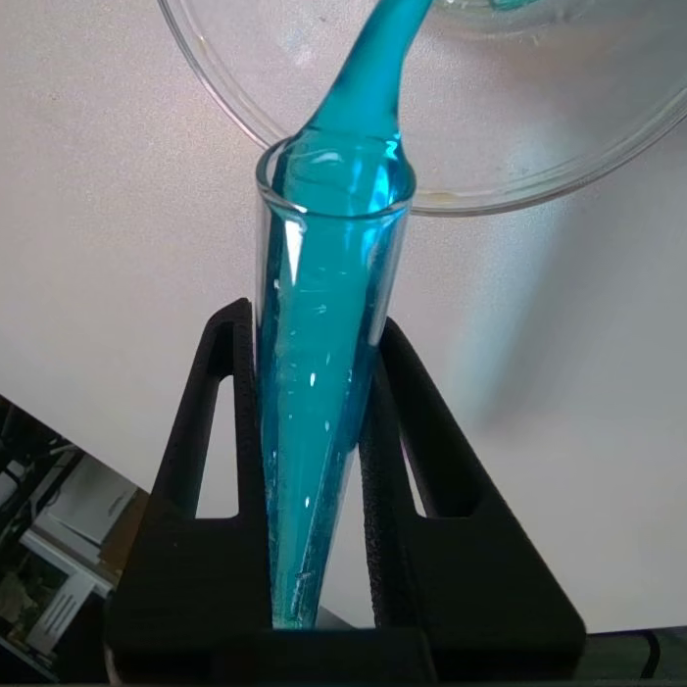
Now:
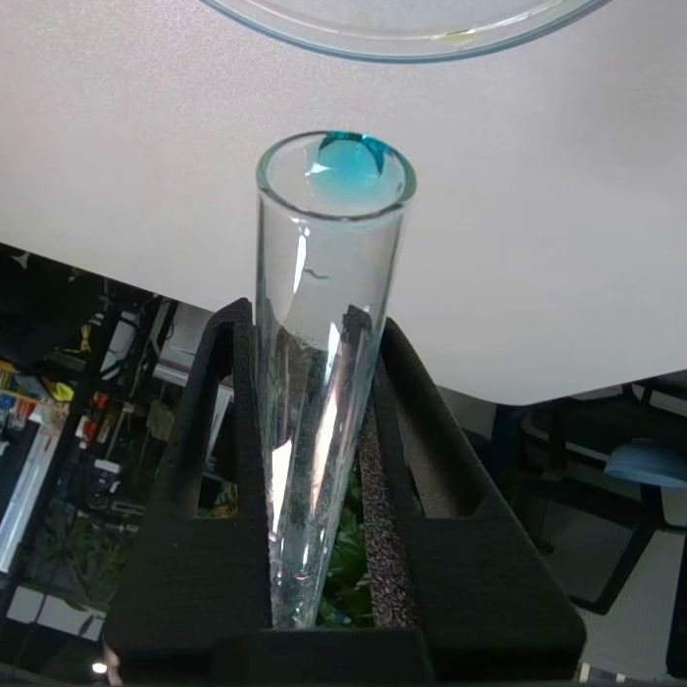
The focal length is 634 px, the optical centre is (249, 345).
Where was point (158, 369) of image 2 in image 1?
[27, 536]
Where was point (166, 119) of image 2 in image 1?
[133, 246]
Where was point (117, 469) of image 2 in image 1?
out of view
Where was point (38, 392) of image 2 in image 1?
out of view
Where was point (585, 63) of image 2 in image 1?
[528, 282]
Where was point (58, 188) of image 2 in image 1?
[0, 293]
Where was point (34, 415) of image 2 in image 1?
out of view
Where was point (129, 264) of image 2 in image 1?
[43, 393]
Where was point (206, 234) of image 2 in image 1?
[133, 377]
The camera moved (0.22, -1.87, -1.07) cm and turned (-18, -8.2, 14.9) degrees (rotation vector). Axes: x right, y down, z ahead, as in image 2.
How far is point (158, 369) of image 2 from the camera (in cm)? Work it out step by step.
Match in image 1: (27, 536)
Lens distortion: small
With the camera's turn undone = (27, 536) rotated by (18, 8.2, -14.9) degrees = (160, 365)
Disparity in y = 365 - 369 = -4 px, too small to triangulate
Depth ~ 293.1 cm
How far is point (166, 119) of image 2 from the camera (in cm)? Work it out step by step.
Match in image 1: (133, 246)
Lens distortion: small
With the camera's turn undone = (133, 246) rotated by (18, 8.2, -14.9) degrees = (168, 56)
Disparity in y = 56 - 119 = -63 px
Pixels from centre = 56 - 345 = -289 px
Depth = (focal length * move down - pixels from centre * move ahead) / disparity = (634 * (-1.87) - (-289) * (-1.07)) / (-63) = (-1185.58 - 309.23) / (-63) = -1494.81 / (-63) = 23.7 cm
